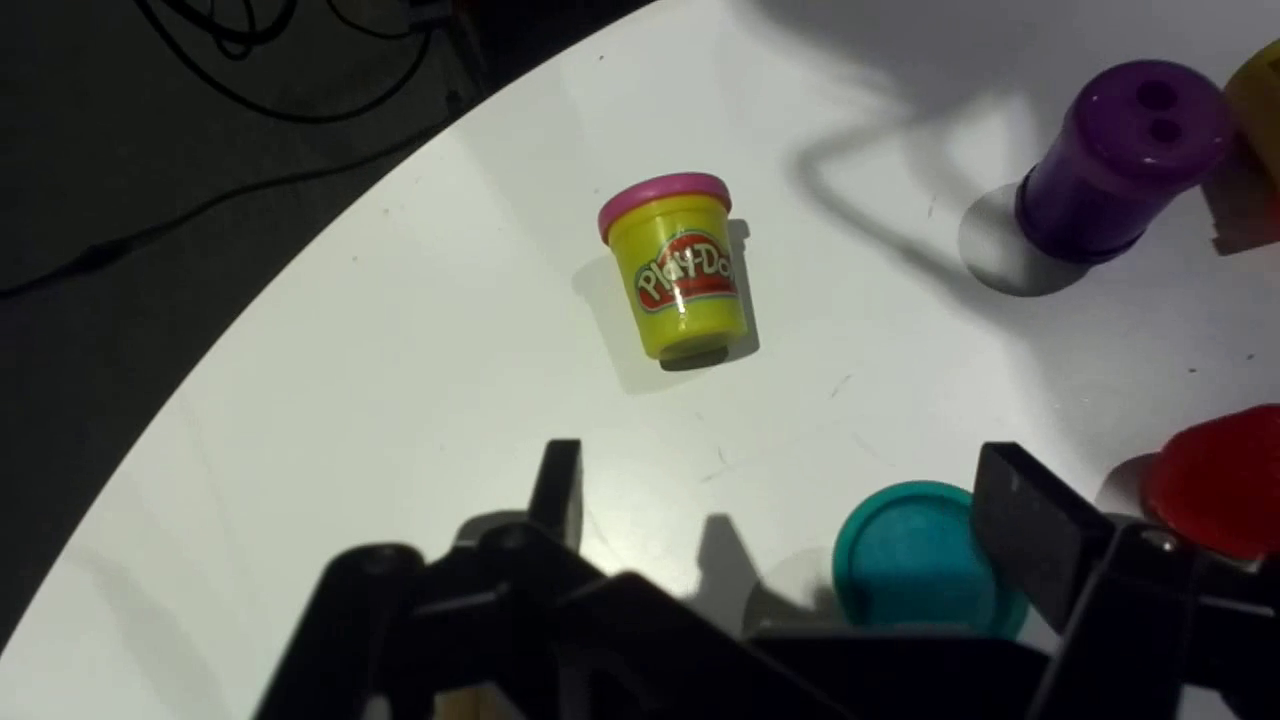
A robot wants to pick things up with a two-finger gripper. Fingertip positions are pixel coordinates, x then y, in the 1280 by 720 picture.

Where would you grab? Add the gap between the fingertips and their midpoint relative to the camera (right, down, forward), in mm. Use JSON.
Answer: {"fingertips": [[598, 301], [763, 262]], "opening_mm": 64, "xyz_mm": [14, -31, 276]}

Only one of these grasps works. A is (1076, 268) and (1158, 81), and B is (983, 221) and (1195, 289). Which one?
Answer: A

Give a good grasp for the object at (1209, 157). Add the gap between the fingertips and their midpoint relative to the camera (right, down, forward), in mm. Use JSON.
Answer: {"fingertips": [[1022, 121], [1205, 224]], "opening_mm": 69, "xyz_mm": [162, -68, 255]}

